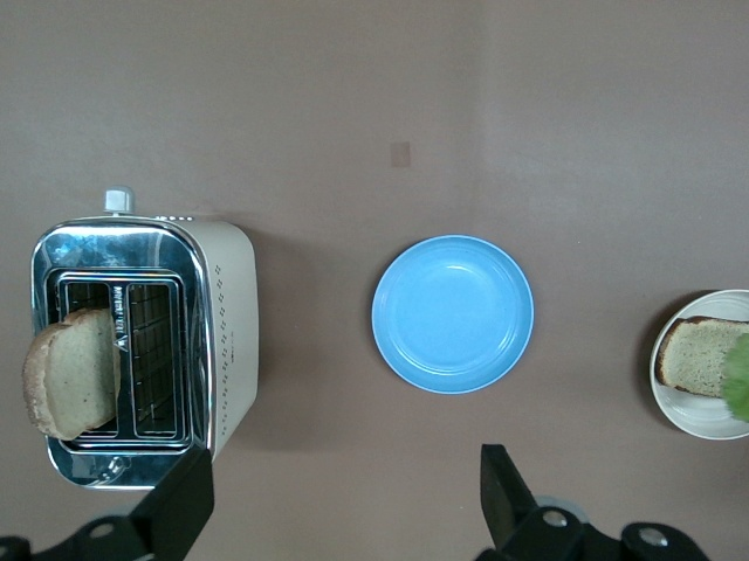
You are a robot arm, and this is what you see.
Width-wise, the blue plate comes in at 20 cm.
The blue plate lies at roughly 57 cm from the camera.
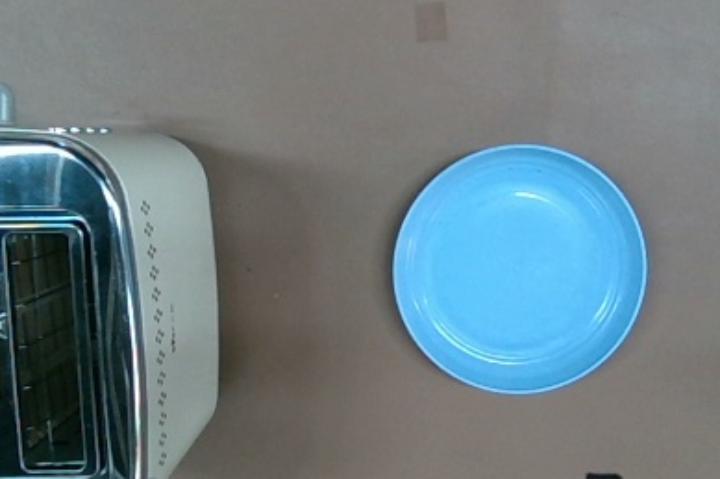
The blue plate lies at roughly 57 cm from the camera.
